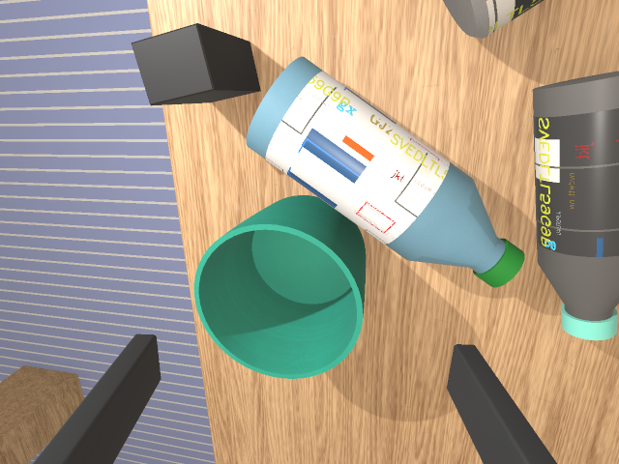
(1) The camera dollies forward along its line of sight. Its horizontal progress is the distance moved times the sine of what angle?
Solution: 24 degrees
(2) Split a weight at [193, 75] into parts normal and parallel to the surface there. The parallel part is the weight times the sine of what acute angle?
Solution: 0 degrees
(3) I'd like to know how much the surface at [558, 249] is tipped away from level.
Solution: 54 degrees
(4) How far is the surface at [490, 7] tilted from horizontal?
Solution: 47 degrees
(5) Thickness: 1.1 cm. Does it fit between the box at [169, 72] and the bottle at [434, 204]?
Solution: yes
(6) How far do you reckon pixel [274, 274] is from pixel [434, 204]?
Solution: 15.5 cm
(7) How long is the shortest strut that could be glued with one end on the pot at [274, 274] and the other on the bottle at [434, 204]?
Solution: 0.7 cm
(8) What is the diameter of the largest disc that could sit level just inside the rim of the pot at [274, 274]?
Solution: 10.1 cm
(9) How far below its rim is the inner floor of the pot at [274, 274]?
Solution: 8.1 cm
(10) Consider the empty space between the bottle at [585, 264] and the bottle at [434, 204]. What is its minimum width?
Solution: 1.0 cm
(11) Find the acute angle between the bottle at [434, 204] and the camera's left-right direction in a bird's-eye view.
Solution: 33 degrees
